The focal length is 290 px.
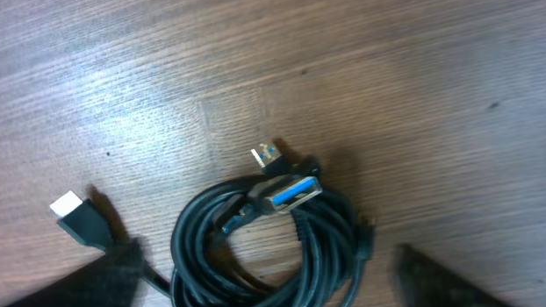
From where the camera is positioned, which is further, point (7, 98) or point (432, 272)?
point (7, 98)

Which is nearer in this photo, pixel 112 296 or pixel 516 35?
pixel 112 296

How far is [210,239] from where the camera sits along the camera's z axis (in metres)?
0.17

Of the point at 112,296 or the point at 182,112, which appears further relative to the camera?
the point at 182,112

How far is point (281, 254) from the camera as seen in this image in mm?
184

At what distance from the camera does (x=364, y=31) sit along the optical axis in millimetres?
157

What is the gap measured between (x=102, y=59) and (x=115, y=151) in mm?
55

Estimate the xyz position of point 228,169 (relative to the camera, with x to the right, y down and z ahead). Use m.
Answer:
(-0.027, 0.010, 0.175)

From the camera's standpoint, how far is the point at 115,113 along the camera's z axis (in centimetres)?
17.2

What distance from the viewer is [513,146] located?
16.5 cm

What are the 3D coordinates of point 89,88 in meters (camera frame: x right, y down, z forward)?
(-0.110, -0.039, 0.170)

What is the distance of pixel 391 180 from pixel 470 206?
0.172 ft

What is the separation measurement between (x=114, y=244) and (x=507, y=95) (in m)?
0.26

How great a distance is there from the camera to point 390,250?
18.0 centimetres

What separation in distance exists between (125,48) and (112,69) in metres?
0.01

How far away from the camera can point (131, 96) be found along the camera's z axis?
0.17m

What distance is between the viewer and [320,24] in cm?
15.8

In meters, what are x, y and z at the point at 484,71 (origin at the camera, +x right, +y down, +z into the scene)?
(0.119, -0.046, 0.159)

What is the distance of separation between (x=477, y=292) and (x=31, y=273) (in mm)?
254

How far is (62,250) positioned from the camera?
0.19 metres

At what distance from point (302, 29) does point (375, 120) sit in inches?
2.63
